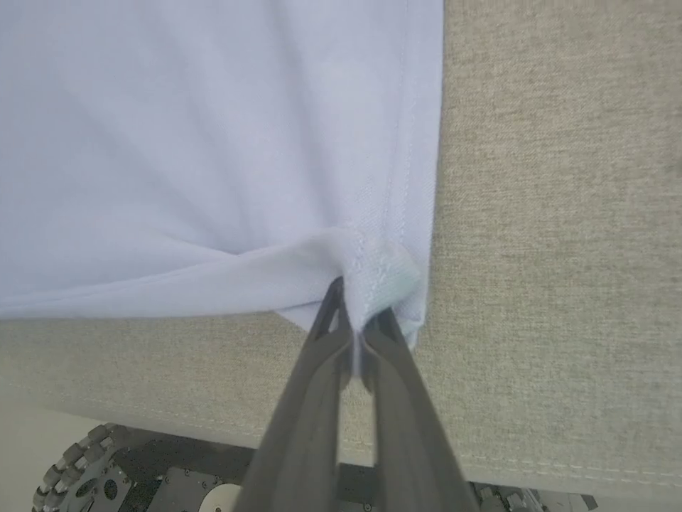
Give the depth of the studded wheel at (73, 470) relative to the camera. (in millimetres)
437 millimetres.
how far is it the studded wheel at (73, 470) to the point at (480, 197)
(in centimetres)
58.4 centimetres.
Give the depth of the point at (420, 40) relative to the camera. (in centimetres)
14.4 centimetres.
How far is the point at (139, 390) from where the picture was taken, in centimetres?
22.0 centimetres.
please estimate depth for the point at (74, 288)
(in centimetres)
20.9 centimetres.
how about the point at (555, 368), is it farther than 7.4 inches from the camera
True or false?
False.
